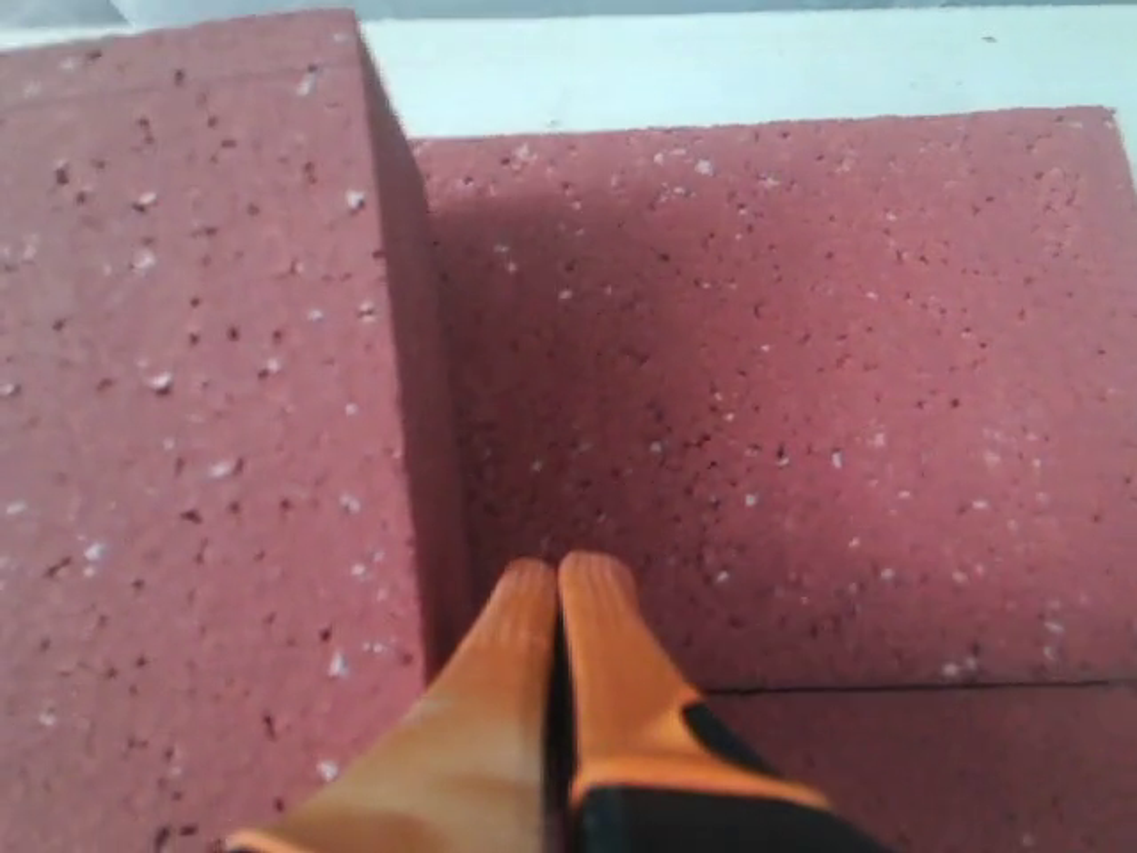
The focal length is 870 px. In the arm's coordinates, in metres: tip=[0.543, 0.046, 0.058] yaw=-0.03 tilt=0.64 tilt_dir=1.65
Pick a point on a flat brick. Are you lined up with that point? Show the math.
Flat brick: at (764, 356)
Where the gripper would land if lowered vertically: (573, 625)
Gap right in the image ~ 0.036 m
Gap up in the image ~ 0.050 m
Image right, in the arm's axes = (cos(yaw), sin(yaw)) = (cos(-0.03), sin(-0.03)) = (1.000, -0.030)
Image up, in the arm's axes = (-sin(yaw), cos(yaw)) = (0.030, 1.000)
Move = gap right * image right + gap up * image up = 0.036 * (1.000, -0.030) + 0.050 * (0.030, 1.000) = (0.037, 0.049) m
Target = tip + move = (0.543, 0.046) + (0.037, 0.049) = (0.580, 0.095) m
Length of the move = sqrt(0.037**2 + 0.049**2) = 0.061 m
Lined up (within 0.02 m)? 0.061 >= 0.02, so no
